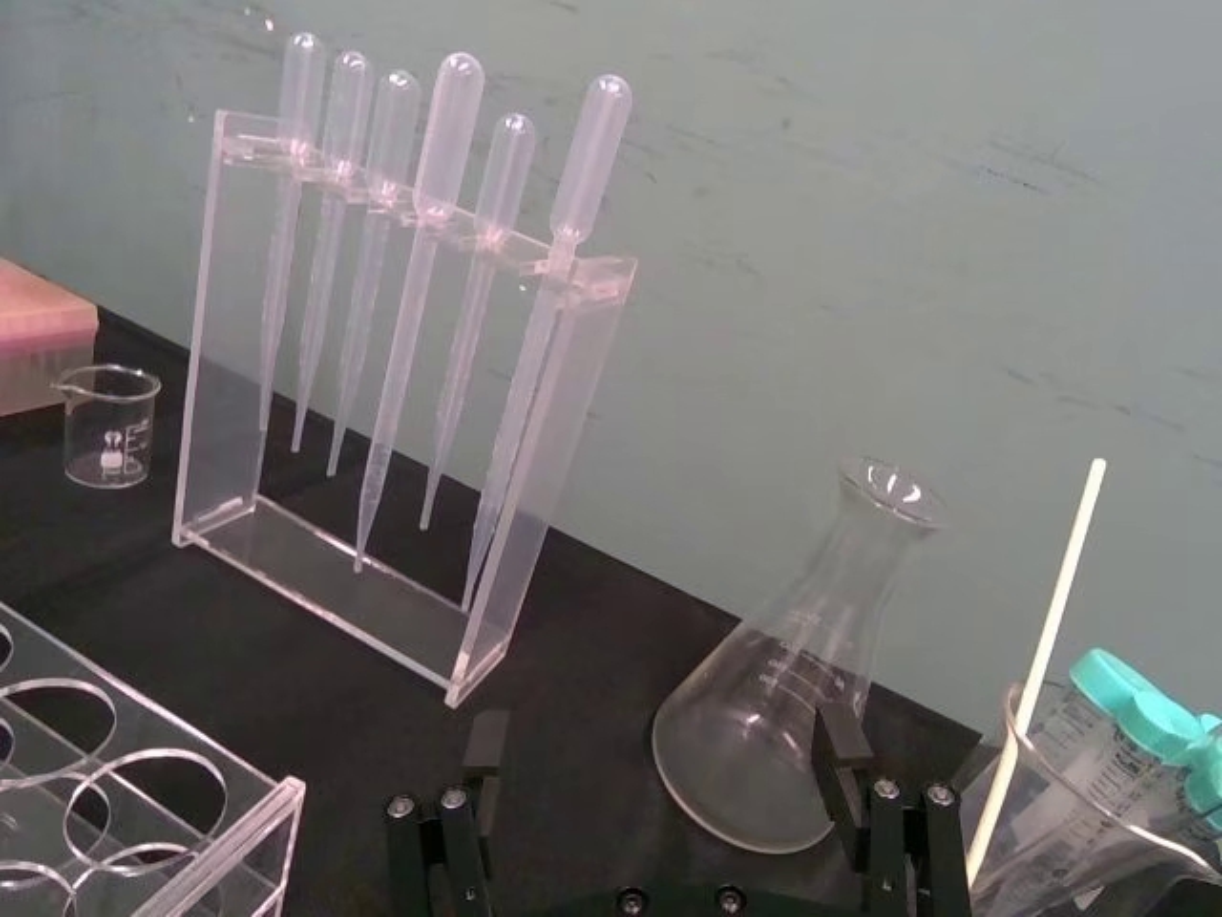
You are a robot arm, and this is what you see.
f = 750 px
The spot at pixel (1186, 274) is 0.25 m above the work surface.
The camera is 0.24 m above the work surface.
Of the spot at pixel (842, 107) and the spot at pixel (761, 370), the spot at pixel (842, 107) is higher.
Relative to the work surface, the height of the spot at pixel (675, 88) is 0.25 m.
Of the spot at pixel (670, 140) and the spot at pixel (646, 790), the spot at pixel (646, 790) is lower.
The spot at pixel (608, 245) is 0.12 m above the work surface.
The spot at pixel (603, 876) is 0.00 m above the work surface.
